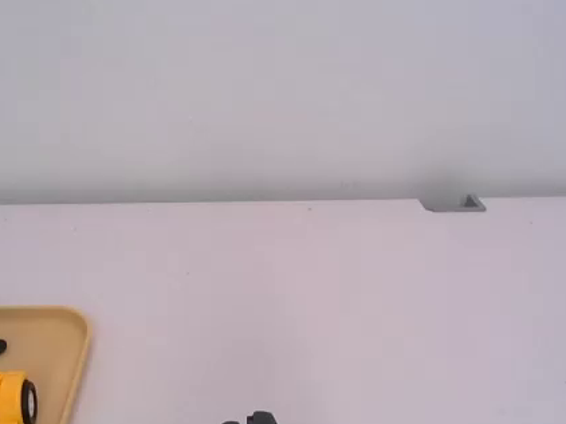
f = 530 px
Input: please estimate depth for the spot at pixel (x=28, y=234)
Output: 19.2in
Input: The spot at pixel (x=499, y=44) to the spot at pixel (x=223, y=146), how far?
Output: 11.7in
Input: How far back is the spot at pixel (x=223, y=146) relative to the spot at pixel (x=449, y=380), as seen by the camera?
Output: 8.5in
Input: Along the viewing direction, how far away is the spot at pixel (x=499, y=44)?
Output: 21.8in
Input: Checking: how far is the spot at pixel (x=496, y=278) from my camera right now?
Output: 18.2in
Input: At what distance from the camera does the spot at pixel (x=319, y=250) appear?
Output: 19.3in
